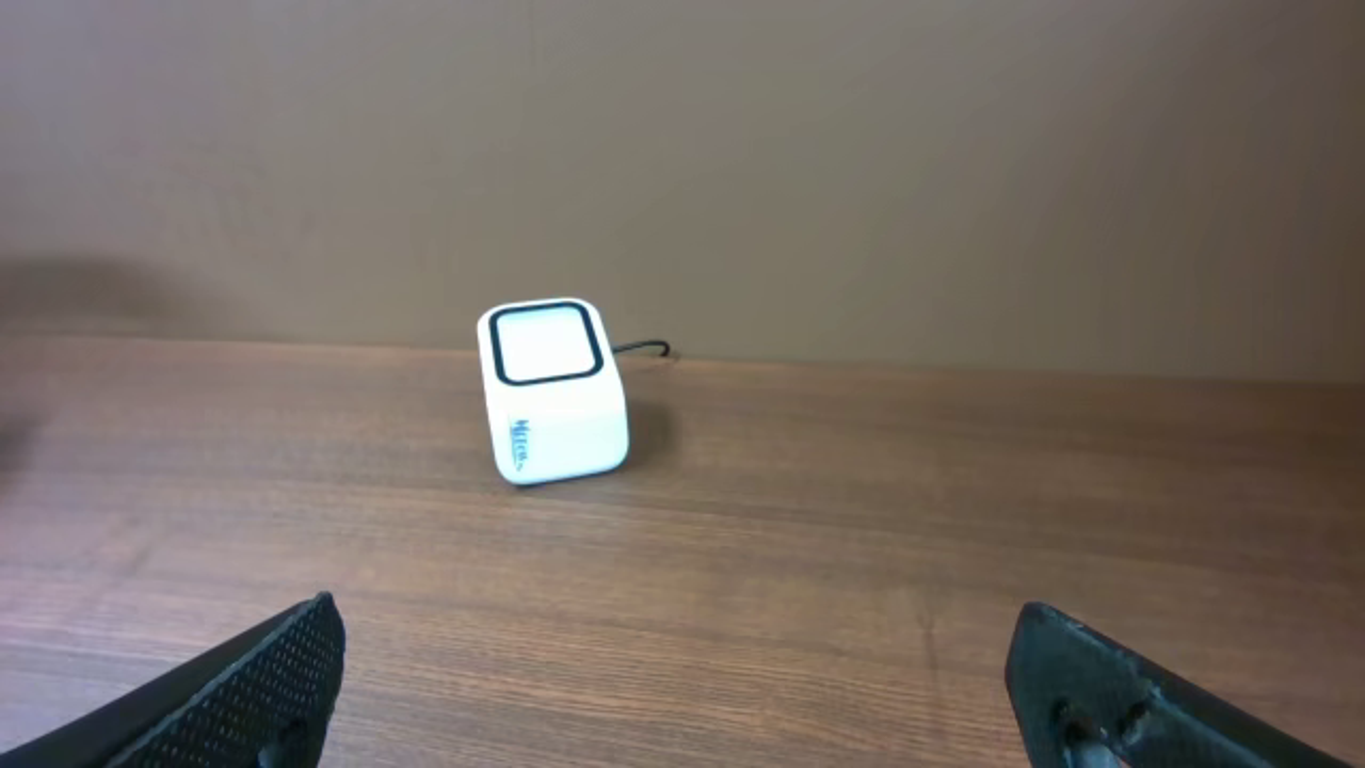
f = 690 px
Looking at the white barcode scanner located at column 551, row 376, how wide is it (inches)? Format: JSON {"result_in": 3.4}
